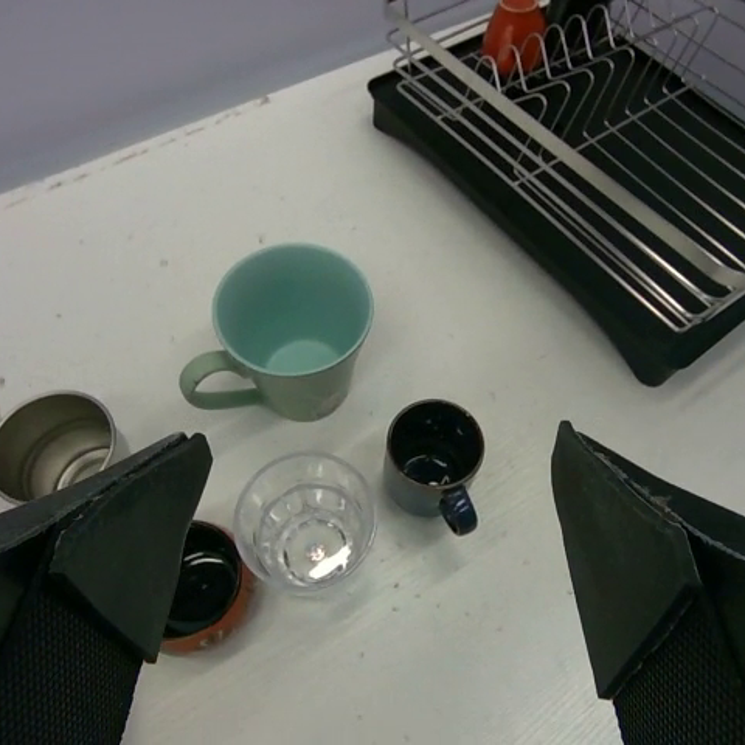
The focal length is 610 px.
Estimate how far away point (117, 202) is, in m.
0.575
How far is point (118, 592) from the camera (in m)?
0.105
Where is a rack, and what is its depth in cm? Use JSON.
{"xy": [680, 146], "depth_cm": 60.0}
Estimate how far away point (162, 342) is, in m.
0.504
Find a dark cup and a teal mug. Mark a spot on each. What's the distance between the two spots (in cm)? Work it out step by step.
Dark cup: pixel (435, 443), depth ≈ 44.2 cm
Teal mug: pixel (291, 306), depth ≈ 46.2 cm
Gap in the image plane ≈ 14.9 cm
Depth gap = 46.2 − 44.2 = 2.0 cm
Total distance = √(gap in the image plane² + depth gap²) = √(14.9² + 2.0²) = 15.0 cm
